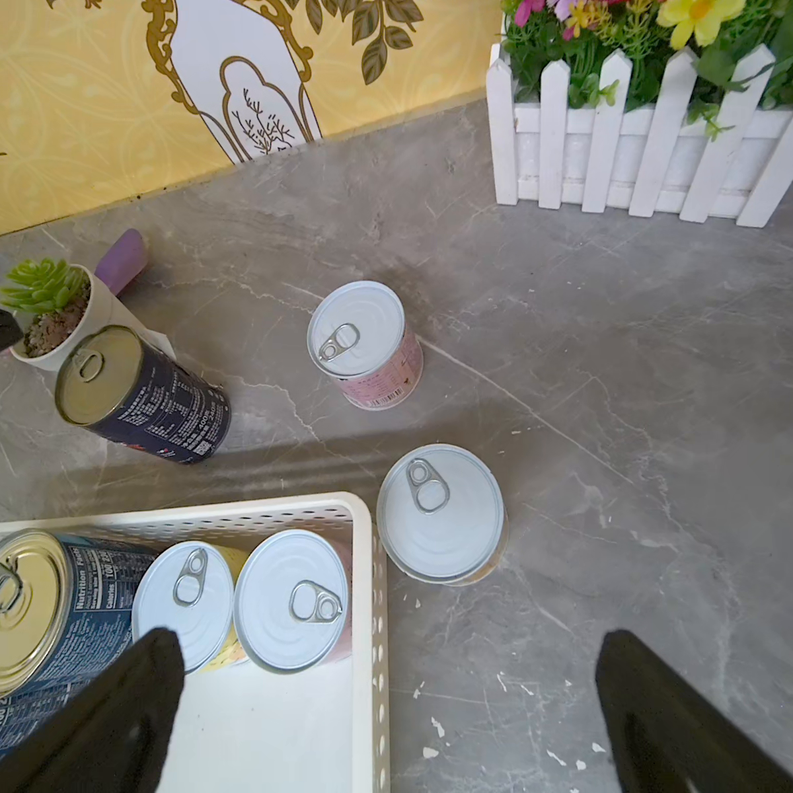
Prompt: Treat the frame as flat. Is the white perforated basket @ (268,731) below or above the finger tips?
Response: below

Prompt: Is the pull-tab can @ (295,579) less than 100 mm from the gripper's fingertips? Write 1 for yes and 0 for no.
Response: 0

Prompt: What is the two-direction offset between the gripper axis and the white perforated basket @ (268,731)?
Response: 77 mm to the left; 235 mm down

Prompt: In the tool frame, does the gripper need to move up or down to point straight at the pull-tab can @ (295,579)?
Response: down

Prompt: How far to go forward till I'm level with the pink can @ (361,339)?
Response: 245 mm

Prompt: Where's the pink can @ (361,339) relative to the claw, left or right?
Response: left

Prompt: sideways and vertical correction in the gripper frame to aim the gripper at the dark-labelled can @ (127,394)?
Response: 176 mm to the left; 46 mm down

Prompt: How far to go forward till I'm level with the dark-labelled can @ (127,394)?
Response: 211 mm

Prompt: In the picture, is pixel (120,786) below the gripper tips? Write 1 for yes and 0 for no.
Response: 1

